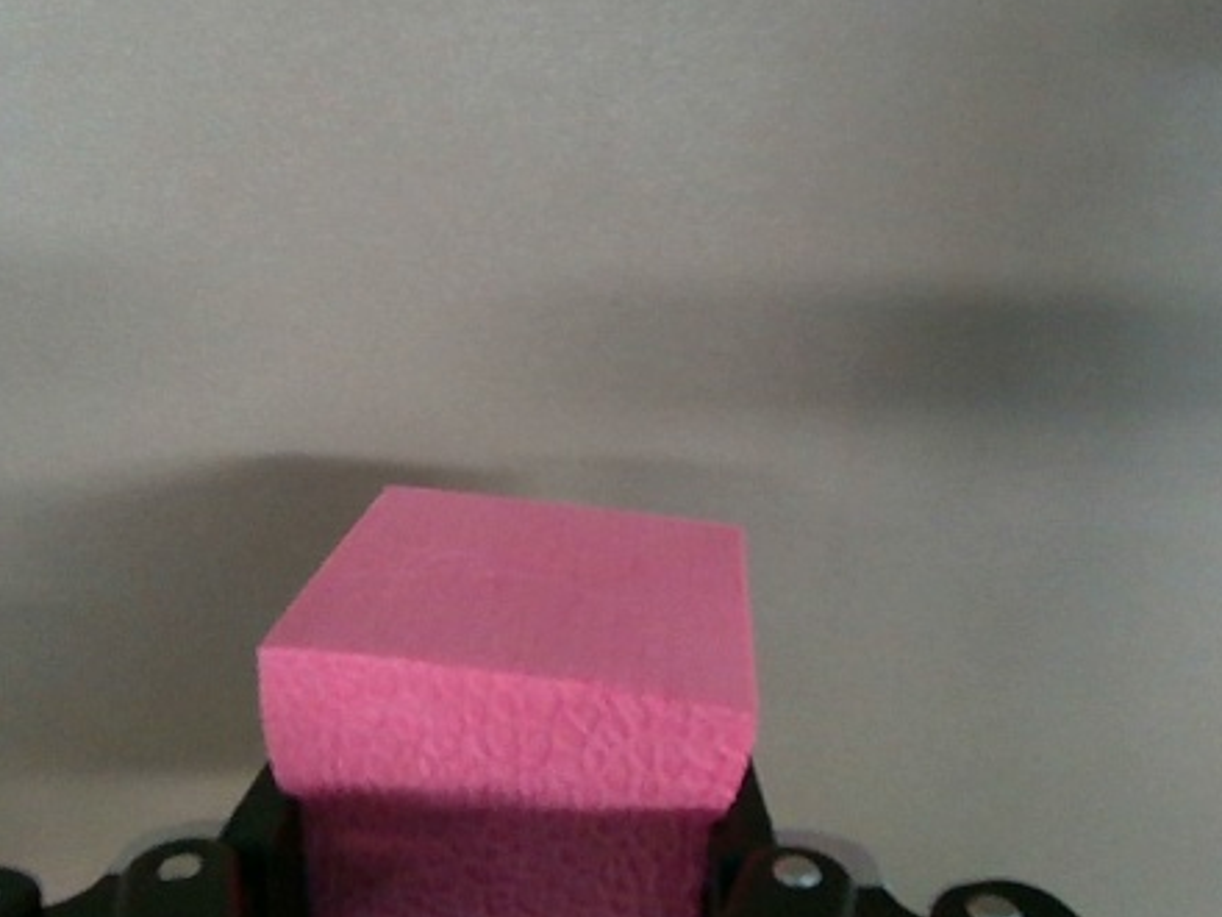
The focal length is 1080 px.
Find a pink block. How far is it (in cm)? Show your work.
Pixel: (509, 682)
Edge pixels: (277, 770), (741, 777)
Size in the image = √((741 − 277)² + (777 − 770)²) = 464 px
Real size ≈ 5.5 cm
Distance = focal length × real size ÷ size in the image = 1080 × 5.5 ÷ 464 = 12.8 cm
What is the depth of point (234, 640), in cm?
24.3
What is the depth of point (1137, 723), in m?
0.307
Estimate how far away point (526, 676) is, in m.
0.121
